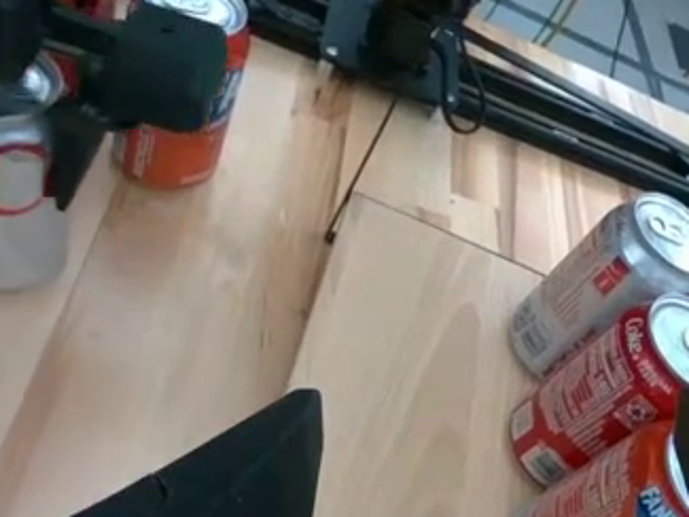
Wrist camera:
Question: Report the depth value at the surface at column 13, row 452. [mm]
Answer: Maybe 338 millimetres.

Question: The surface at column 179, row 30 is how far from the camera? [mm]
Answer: 289 millimetres, roughly.

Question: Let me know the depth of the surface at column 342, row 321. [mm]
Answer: It's 389 millimetres away.

